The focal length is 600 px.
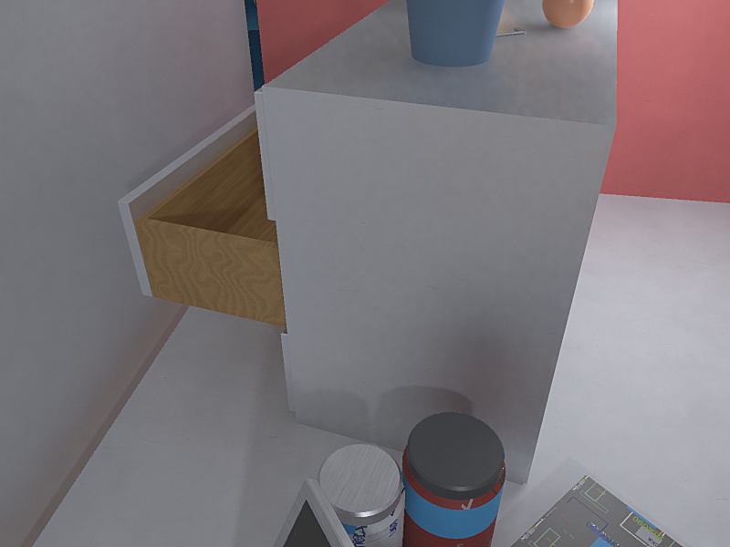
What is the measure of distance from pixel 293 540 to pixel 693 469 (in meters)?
0.424

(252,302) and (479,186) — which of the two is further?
(252,302)

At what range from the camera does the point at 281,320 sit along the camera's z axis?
572 millimetres

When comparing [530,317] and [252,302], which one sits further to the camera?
[252,302]

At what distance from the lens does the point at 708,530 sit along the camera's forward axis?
1.759 ft

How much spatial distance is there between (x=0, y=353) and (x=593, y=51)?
1.855 feet

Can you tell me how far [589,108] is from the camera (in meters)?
0.393

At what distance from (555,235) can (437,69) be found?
6.17 inches

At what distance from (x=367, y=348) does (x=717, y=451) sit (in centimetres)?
37.6

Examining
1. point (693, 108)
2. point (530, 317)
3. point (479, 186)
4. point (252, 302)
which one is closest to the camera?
point (479, 186)

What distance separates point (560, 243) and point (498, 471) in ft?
0.557

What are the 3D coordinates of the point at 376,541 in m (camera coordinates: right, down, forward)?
(0.008, 0.191, 0.429)

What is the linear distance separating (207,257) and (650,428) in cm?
48.4

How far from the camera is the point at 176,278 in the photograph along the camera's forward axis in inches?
23.13

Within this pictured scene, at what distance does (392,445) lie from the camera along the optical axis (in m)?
0.605

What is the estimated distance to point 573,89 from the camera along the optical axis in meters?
0.422

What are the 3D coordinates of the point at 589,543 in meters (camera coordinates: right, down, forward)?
(0.187, 0.225, 0.501)

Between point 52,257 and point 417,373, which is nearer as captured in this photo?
point 417,373

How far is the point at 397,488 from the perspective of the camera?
0.428 metres

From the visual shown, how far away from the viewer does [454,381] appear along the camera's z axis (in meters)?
0.528

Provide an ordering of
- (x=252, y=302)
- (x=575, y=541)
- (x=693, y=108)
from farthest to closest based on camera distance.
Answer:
(x=693, y=108) > (x=252, y=302) > (x=575, y=541)

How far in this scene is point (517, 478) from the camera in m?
0.571

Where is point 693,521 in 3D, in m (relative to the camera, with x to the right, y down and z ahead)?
(0.296, 0.224, 0.543)
